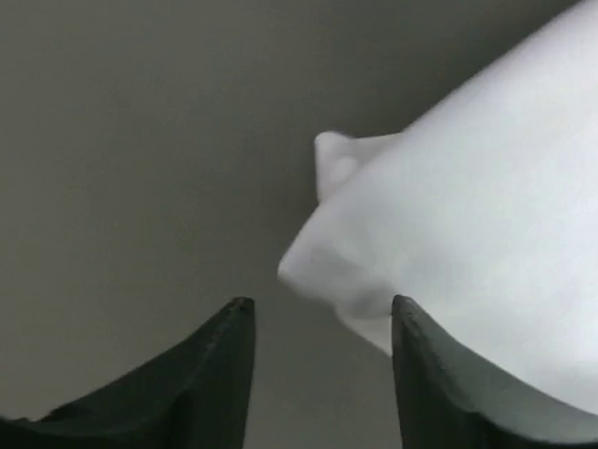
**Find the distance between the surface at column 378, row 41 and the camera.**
181 mm

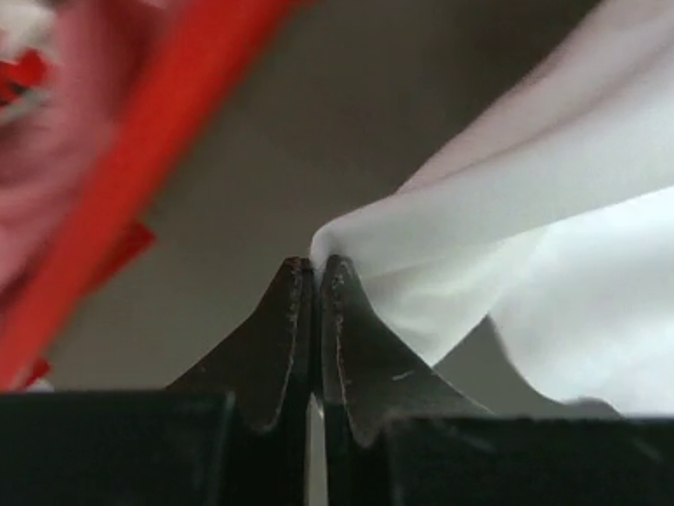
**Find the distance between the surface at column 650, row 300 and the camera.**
191 mm

